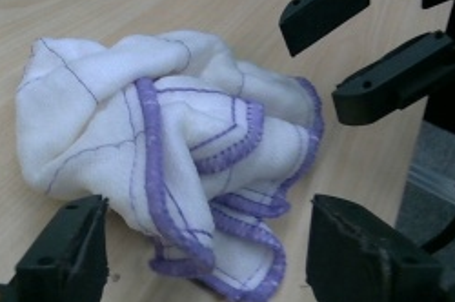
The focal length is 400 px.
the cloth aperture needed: 118 millimeters.
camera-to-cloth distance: 124 millimeters.
